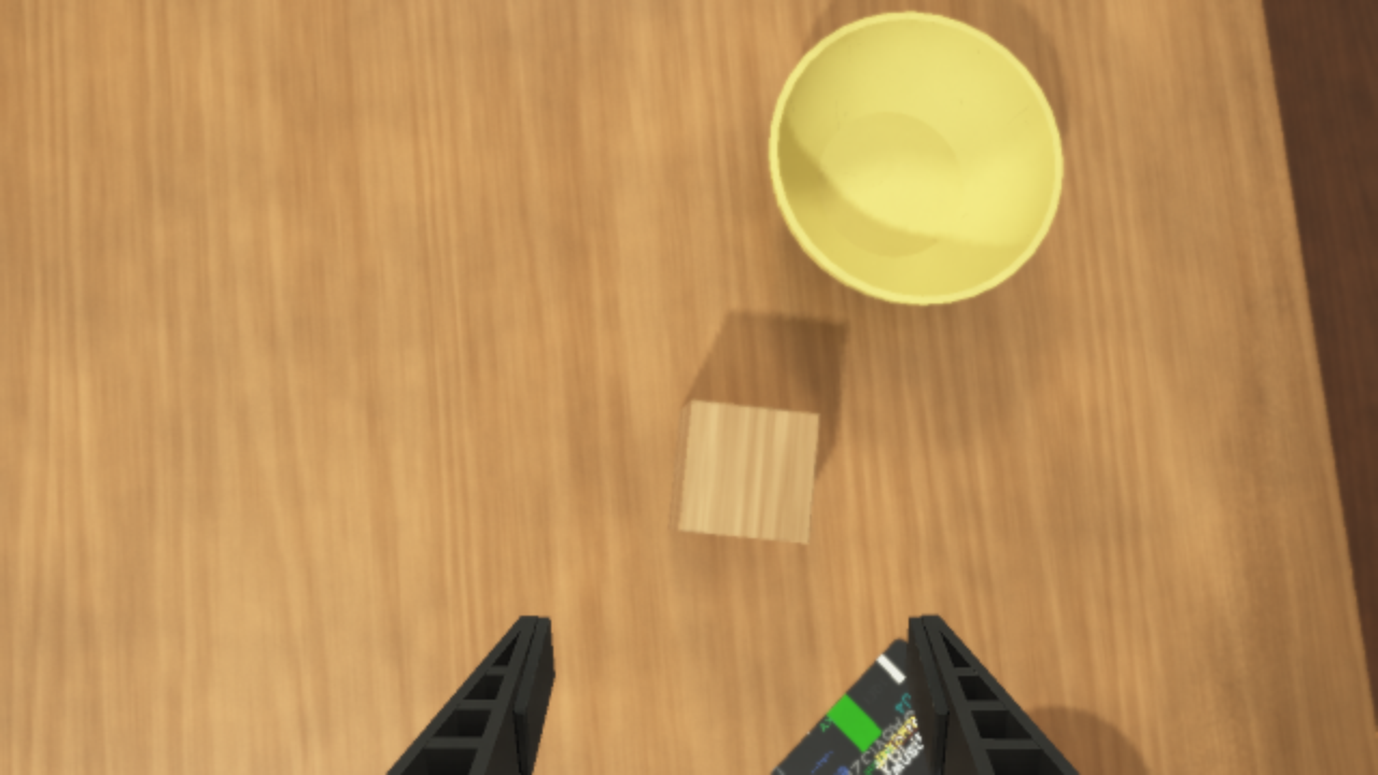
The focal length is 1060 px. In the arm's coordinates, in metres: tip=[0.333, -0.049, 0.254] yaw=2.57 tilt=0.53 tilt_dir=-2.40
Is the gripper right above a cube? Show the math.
Cube: pixel (743, 472)
Spot straight below the gripper: (638, 569)
Gap right in the image ~ 0.035 m
Gap up in the image ~ 0.036 m
Image right, in the arm's axes = (cos(yaw), sin(yaw)) = (cos(2.57), sin(2.57)) = (-0.841, 0.541)
Image up, in the arm's axes = (-sin(yaw), cos(yaw)) = (-0.541, -0.841)
Move = gap right * image right + gap up * image up = 0.035 * (-0.841, 0.541) + 0.036 * (-0.541, -0.841) = (-0.049, -0.011) m
Goal = tip + move = (0.333, -0.049) + (-0.049, -0.011) = (0.284, -0.060) m
Length of the move = sqrt((-0.049)**2 + (-0.011)**2) = 0.050 m
Lined up (within 0.02 m)? 0.050 >= 0.02, so no
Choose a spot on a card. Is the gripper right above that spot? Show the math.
Card: pixel (864, 728)
Spot straight below the gripper: (638, 569)
Gap right in the image ~ 0.090 m
Gap up in the image ~ -0.064 m
Image right, in the arm's axes = (cos(yaw), sin(yaw)) = (cos(2.57), sin(2.57)) = (-0.841, 0.541)
Image up, in the arm's axes = (-sin(yaw), cos(yaw)) = (-0.541, -0.841)
Move = gap right * image right + gap up * image up = 0.090 * (-0.841, 0.541) + (-0.064) * (-0.541, -0.841) = (-0.041, 0.103) m
Goal = tip + move = (0.333, -0.049) + (-0.041, 0.103) = (0.292, 0.054) m
Length of the move = sqrt((-0.041)**2 + 0.103**2) = 0.111 m
Lined up (within 0.02 m)? 0.111 >= 0.02, so no
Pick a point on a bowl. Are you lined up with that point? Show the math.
Bowl: pixel (916, 158)
Spot straight below the gripper: (638, 569)
Gap right in the image ~ 0.117 m
Gap up in the image ~ 0.169 m
Image right, in the arm's axes = (cos(yaw), sin(yaw)) = (cos(2.57), sin(2.57)) = (-0.841, 0.541)
Image up, in the arm's axes = (-sin(yaw), cos(yaw)) = (-0.541, -0.841)
Move = gap right * image right + gap up * image up = 0.117 * (-0.841, 0.541) + 0.169 * (-0.541, -0.841) = (-0.190, -0.079) m
Goal = tip + move = (0.333, -0.049) + (-0.190, -0.079) = (0.143, -0.128) m
Length of the move = sqrt((-0.190)**2 + (-0.079)**2) = 0.206 m
Lined up (within 0.02 m)? 0.206 >= 0.02, so no
